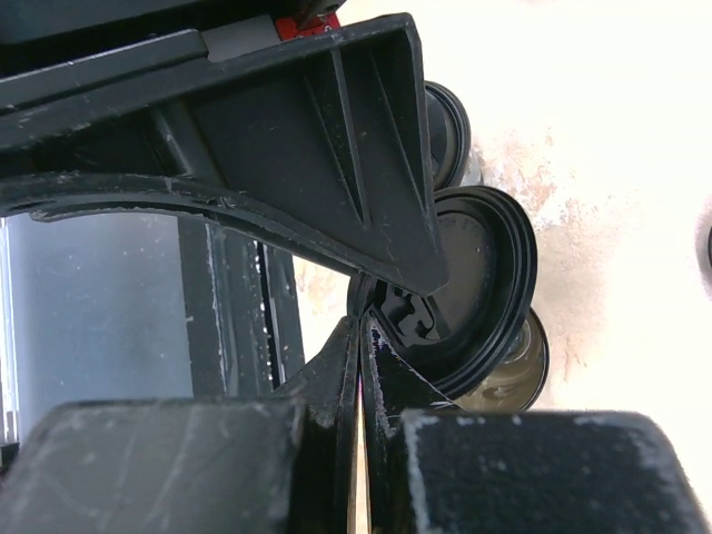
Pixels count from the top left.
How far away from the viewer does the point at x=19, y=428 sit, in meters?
approximately 0.635 m
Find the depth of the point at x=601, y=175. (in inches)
approximately 12.1 in
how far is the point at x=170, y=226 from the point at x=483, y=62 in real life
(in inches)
approximately 14.9 in
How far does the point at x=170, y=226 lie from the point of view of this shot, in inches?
approximately 20.1 in
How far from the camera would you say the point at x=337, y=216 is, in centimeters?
approximately 12.0 cm
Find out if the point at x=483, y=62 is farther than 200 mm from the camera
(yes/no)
yes
